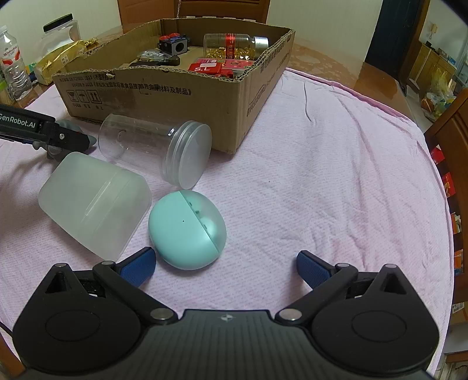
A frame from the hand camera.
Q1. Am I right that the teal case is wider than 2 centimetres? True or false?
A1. True

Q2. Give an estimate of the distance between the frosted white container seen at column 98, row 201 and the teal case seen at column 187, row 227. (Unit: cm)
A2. Between the frosted white container seen at column 98, row 201 and the teal case seen at column 187, row 227, the distance is 6.1 centimetres.

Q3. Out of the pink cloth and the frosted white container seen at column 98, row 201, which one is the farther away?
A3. Looking at the pink cloth and the frosted white container seen at column 98, row 201, the one further back is the pink cloth.

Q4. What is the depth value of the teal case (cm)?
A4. From the viewpoint of this photo, the teal case is 13.6 centimetres away.

